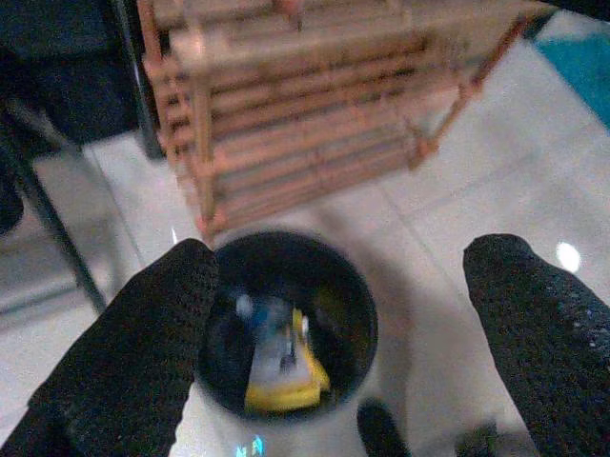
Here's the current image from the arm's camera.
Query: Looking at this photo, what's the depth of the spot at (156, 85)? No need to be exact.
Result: 23 in
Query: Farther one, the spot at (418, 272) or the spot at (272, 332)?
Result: the spot at (418, 272)
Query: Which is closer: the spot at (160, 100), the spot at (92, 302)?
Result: the spot at (92, 302)
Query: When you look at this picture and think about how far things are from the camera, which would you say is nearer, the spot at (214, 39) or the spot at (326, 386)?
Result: the spot at (214, 39)
